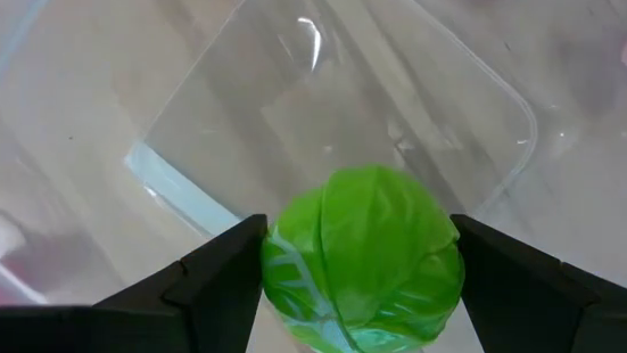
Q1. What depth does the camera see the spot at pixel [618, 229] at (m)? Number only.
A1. 0.135

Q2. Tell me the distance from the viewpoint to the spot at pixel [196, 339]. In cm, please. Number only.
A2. 6.2

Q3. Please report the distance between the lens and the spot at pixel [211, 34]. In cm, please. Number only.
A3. 14.1

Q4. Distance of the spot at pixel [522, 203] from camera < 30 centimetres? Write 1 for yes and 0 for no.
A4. 1

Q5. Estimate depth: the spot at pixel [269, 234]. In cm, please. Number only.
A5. 9.6

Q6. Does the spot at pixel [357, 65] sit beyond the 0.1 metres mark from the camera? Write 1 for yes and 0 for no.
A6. 1

